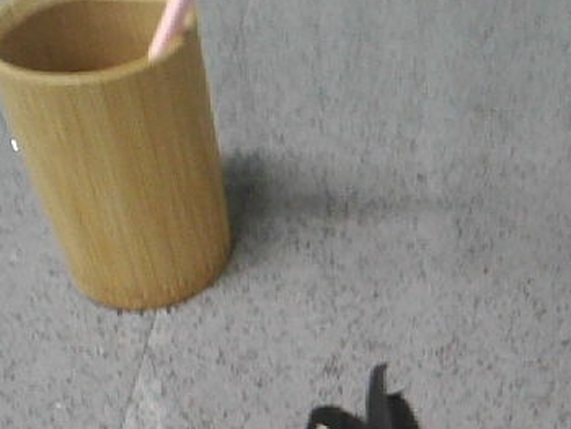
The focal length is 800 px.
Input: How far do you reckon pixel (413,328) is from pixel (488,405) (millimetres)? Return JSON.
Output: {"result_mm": 50}
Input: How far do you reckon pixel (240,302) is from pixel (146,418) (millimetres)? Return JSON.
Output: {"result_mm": 70}
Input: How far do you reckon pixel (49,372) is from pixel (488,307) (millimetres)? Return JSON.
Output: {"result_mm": 198}
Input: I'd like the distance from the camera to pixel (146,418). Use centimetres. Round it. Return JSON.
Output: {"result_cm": 34}
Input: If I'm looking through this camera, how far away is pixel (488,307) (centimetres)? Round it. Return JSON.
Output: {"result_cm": 36}
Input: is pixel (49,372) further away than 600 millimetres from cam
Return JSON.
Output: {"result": false}
